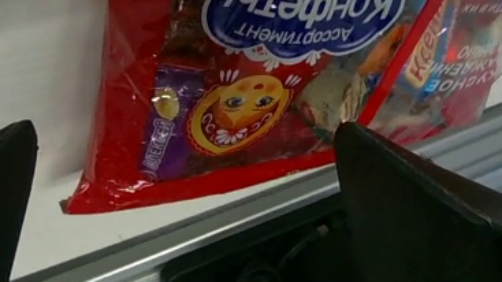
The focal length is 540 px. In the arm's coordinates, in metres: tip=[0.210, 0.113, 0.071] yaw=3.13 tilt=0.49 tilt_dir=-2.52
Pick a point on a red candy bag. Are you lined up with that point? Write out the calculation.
Red candy bag: at (289, 8)
Spot straight below the gripper: (151, 83)
Offset right in the picture ≈ 0.041 m
Offset up in the picture ≈ 0.022 m
Picture right, in the arm's axes = (cos(yaw), sin(yaw)) = (cos(3.13), sin(3.13)) = (-1.000, 0.012)
Picture up, in the arm's axes = (-sin(yaw), cos(yaw)) = (-0.012, -1.000)
Move = offset right × picture right + offset up × picture up = 0.041 × (-1.000, 0.012) + 0.022 × (-0.012, -1.000) = (-0.041, -0.022) m
Target = tip + move = (0.210, 0.113) + (-0.041, -0.022) = (0.169, 0.091) m
Distance to move = √((-0.041)² + (-0.022)²) = 0.047 m
Lined up (within 0.02 m)? 0.047 ≥ 0.02, so no
